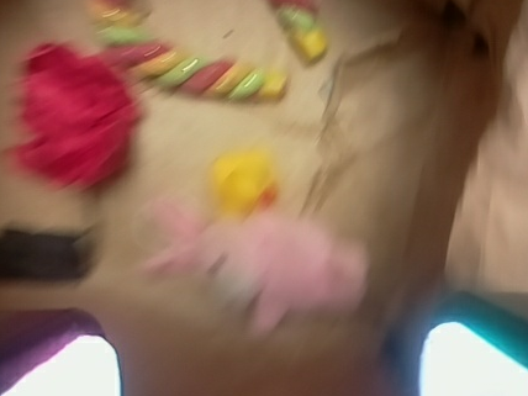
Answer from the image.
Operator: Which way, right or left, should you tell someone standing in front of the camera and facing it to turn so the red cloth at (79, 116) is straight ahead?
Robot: Right
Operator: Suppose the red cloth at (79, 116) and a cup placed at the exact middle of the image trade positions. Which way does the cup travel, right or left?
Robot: Left
